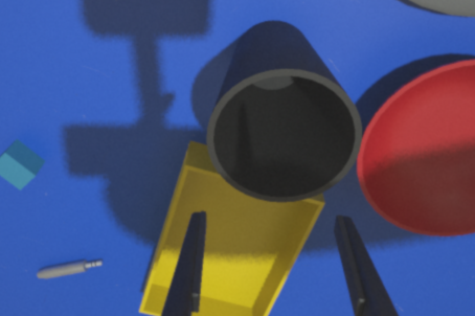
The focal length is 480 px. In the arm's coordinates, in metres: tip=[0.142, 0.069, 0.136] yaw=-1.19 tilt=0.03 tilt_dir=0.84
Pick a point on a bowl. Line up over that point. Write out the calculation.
Bowl: at (433, 152)
Spot straight below the gripper: (260, 75)
Gap right in the image ~ 0.123 m
Gap up in the image ~ -0.091 m
Image right, in the arm's axes = (cos(yaw), sin(yaw)) = (cos(-1.19), sin(-1.19)) = (0.372, -0.928)
Image up, in the arm's axes = (-sin(yaw), cos(yaw)) = (0.928, 0.372)
Move = gap right * image right + gap up * image up = 0.123 * (0.372, -0.928) + (-0.091) * (0.928, 0.372) = (-0.039, -0.148) m
Goal = tip + move = (0.142, 0.069) + (-0.039, -0.148) = (0.103, -0.079) m
Distance to move = sqrt((-0.039)**2 + (-0.148)**2) = 0.153 m
Lined up to begin with (within 0.02 m)? 0.153 >= 0.02, so no
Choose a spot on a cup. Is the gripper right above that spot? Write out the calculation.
Cup: at (281, 118)
Spot straight below the gripper: (260, 75)
Gap right in the image ~ 0.016 m
Gap up in the image ~ -0.052 m
Image right, in the arm's axes = (cos(yaw), sin(yaw)) = (cos(-1.19), sin(-1.19)) = (0.372, -0.928)
Image up, in the arm's axes = (-sin(yaw), cos(yaw)) = (0.928, 0.372)
Move = gap right * image right + gap up * image up = 0.016 * (0.372, -0.928) + (-0.052) * (0.928, 0.372) = (-0.042, -0.034) m
Goal = tip + move = (0.142, 0.069) + (-0.042, -0.034) = (0.100, 0.035) m
Distance to move = sqrt((-0.042)**2 + (-0.034)**2) = 0.054 m
Lined up (within 0.02 m)? 0.054 >= 0.02, so no
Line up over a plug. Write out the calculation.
Plug: at (66, 269)
Spot straight below the gripper: (260, 75)
Gap right in the image ~ -0.142 m
Gap up in the image ~ -0.209 m
Image right, in the arm's axes = (cos(yaw), sin(yaw)) = (cos(-1.19), sin(-1.19)) = (0.372, -0.928)
Image up, in the arm's axes = (-sin(yaw), cos(yaw)) = (0.928, 0.372)
Move = gap right * image right + gap up * image up = -0.142 * (0.372, -0.928) + (-0.209) * (0.928, 0.372) = (-0.247, 0.054) m
Goal = tip + move = (0.142, 0.069) + (-0.247, 0.054) = (-0.105, 0.123) m
Distance to move = sqrt((-0.247)**2 + 0.054**2) = 0.253 m
Lined up to begin with (within 0.02 m)? 0.253 >= 0.02, so no
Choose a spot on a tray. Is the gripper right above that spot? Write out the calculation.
Tray: at (233, 243)
Spot straight below the gripper: (260, 75)
Gap right in the image ~ -0.009 m
Gap up in the image ~ -0.179 m
Image right, in the arm's axes = (cos(yaw), sin(yaw)) = (cos(-1.19), sin(-1.19)) = (0.372, -0.928)
Image up, in the arm's axes = (-sin(yaw), cos(yaw)) = (0.928, 0.372)
Move = gap right * image right + gap up * image up = -0.009 * (0.372, -0.928) + (-0.179) * (0.928, 0.372) = (-0.169, -0.058) m
Goal = tip + move = (0.142, 0.069) + (-0.169, -0.058) = (-0.027, 0.011) m
Distance to move = sqrt((-0.169)**2 + (-0.058)**2) = 0.179 m
Lined up (within 0.02 m)? 0.179 >= 0.02, so no
